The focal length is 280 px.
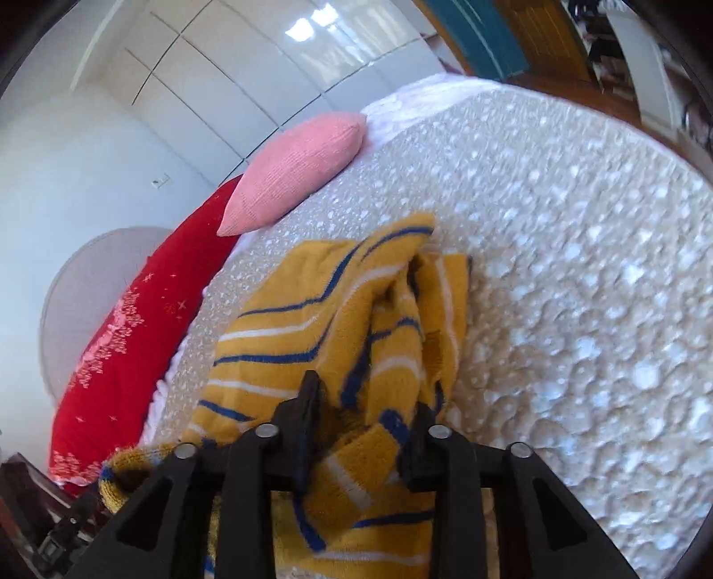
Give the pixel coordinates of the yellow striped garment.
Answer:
(339, 311)

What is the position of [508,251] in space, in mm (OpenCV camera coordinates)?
(114, -40, 173)

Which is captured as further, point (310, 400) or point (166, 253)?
point (166, 253)

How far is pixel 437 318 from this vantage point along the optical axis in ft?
0.446

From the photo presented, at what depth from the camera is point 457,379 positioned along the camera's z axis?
0.147m

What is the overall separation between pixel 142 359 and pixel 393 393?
26.91 inches

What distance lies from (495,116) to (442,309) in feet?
1.199

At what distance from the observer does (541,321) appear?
0.428 ft

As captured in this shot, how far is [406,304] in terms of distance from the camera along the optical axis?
121mm

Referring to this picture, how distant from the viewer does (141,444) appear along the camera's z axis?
477mm

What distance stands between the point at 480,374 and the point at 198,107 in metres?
2.532

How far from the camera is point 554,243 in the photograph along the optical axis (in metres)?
0.148

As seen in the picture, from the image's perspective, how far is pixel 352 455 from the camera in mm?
78

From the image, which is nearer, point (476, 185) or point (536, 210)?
point (536, 210)

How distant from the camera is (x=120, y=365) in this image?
47.2 centimetres

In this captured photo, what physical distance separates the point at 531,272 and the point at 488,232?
0.193 ft

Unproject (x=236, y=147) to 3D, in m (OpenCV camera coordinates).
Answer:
(-0.957, -1.329, 1.852)

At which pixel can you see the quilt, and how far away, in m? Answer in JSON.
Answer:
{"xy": [579, 267], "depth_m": 0.127}
